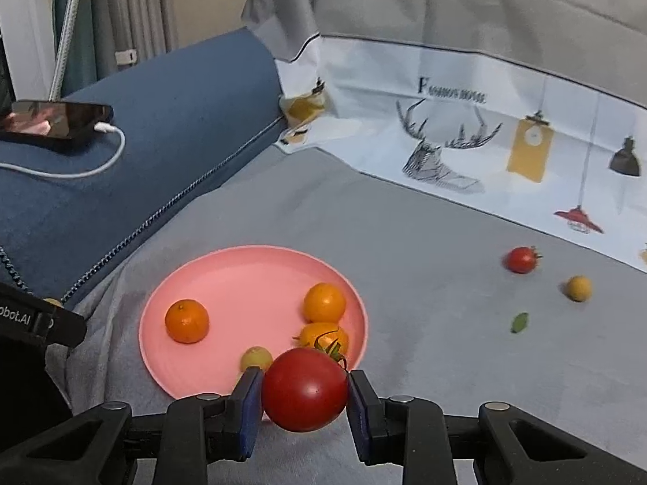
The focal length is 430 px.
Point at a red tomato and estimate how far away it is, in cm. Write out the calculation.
Position in the image: (305, 389)
Edge pixels: (305, 346), (305, 432)
Size in pixels = 432 - 346 = 86 px
Actual size ≈ 2.8 cm
Depth = focal length * actual size / size in pixels = 430 * 2.8 / 86 = 14.0 cm
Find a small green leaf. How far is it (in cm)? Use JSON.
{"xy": [520, 323], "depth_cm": 40.2}
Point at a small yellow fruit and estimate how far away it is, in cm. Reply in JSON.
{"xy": [577, 288], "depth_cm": 41.6}
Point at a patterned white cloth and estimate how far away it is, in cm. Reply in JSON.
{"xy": [513, 145], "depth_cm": 61.8}
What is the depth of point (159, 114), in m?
0.451
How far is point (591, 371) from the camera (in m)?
0.352
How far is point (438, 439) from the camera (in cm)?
7.9
